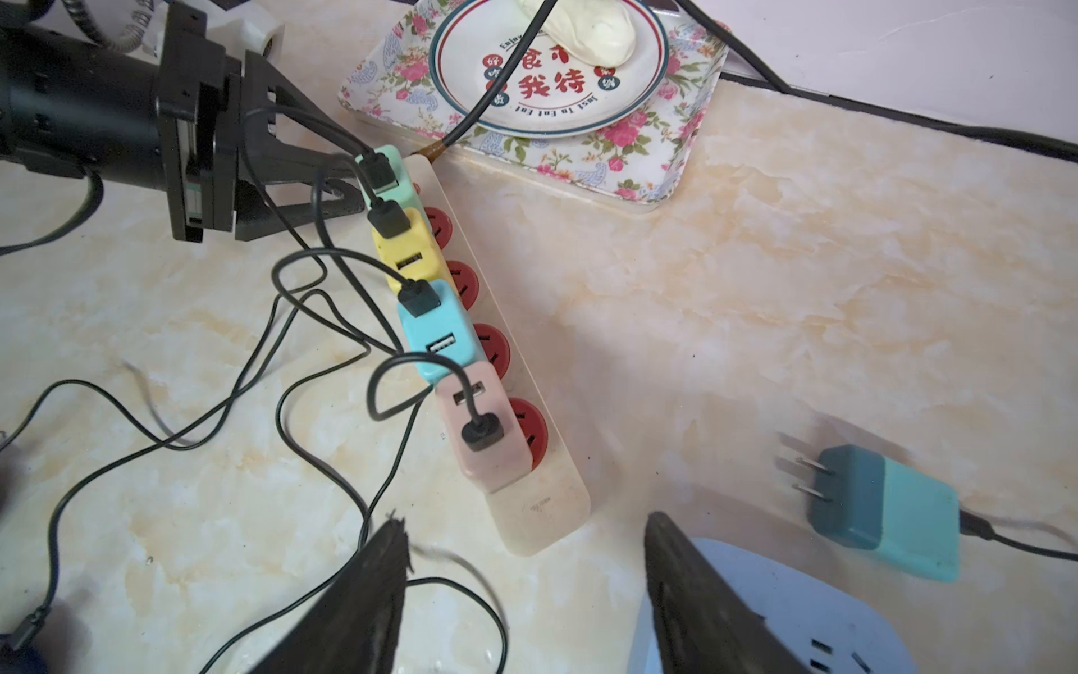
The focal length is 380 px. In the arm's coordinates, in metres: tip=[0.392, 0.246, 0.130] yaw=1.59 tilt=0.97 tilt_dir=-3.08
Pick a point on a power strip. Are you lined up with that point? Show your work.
Power strip: at (542, 514)
Spot straight below the gripper: (539, 543)
Offset right in the picture ≈ 0.001 m
Offset up in the picture ≈ 0.011 m
Picture right, in the arm's axes = (cos(yaw), sin(yaw)) = (cos(1.59), sin(1.59)) = (-0.019, 1.000)
Picture up, in the arm's axes = (-sin(yaw), cos(yaw)) = (-1.000, -0.019)
Move = offset right × picture right + offset up × picture up = 0.001 × (-0.019, 1.000) + 0.011 × (-1.000, -0.019) = (-0.011, 0.001) m
New position = tip + move = (0.392, 0.246) + (-0.011, 0.001) = (0.381, 0.247) m
Distance to move = √((-0.011)² + 0.001²) = 0.011 m
Lined up (within 0.02 m)? 0.011 < 0.02, so yes
